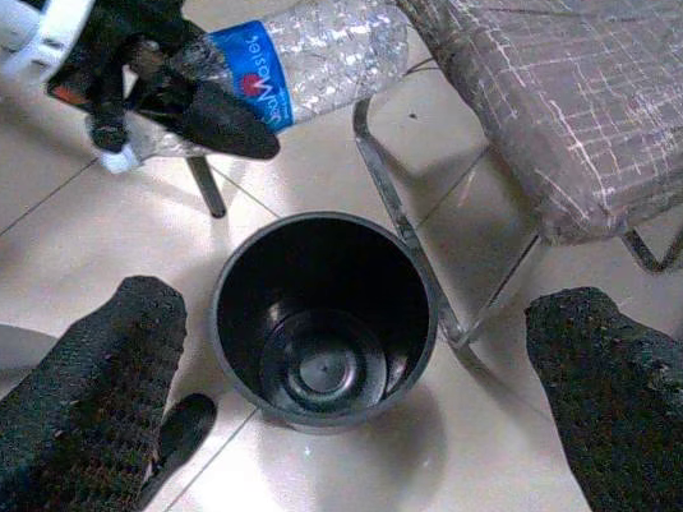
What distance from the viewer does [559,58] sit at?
47.3cm

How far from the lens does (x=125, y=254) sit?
0.82 m

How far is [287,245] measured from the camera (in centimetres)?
63.1

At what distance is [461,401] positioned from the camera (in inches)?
29.26

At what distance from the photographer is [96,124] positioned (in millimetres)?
213

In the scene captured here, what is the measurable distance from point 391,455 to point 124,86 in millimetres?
627

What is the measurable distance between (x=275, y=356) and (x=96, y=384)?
27.00 inches

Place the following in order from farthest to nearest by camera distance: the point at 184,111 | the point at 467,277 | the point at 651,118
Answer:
the point at 467,277
the point at 651,118
the point at 184,111

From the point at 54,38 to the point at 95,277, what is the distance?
701mm

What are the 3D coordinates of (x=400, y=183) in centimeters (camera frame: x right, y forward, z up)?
(9.9, 88.5, 12.4)

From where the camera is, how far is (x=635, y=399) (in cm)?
7.1

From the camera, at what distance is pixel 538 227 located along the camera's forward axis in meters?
0.47

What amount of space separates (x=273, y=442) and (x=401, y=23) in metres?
0.60

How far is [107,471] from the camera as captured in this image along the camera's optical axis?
69mm

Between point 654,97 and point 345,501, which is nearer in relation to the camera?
point 654,97

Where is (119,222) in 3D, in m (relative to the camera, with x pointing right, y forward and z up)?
(-0.370, 0.849, 0.055)

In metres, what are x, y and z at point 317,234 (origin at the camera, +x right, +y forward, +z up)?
(-0.029, 0.621, 0.026)

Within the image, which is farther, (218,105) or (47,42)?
(218,105)

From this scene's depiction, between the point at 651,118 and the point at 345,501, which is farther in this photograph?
the point at 345,501

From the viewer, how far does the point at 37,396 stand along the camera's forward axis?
2.49 inches

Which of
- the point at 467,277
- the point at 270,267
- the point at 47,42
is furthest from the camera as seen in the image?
the point at 467,277

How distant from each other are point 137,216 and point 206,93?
690mm

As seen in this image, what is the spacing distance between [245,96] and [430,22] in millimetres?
362
